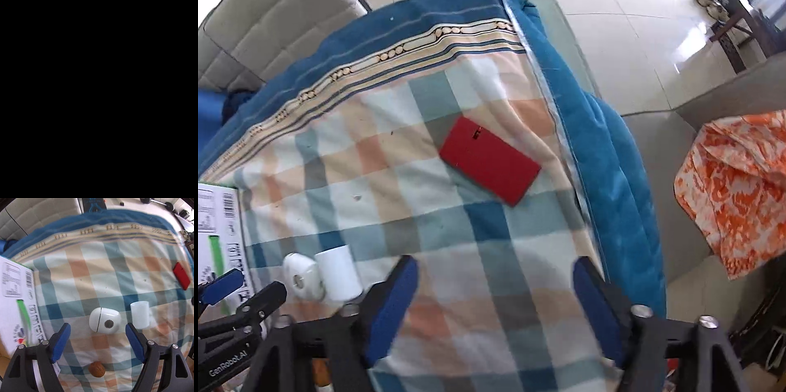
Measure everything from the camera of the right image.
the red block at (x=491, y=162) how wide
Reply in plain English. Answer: 34 mm or so.
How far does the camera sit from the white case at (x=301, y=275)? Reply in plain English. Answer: Maybe 167 mm.
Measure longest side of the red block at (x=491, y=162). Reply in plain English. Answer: Roughly 65 mm at its longest.
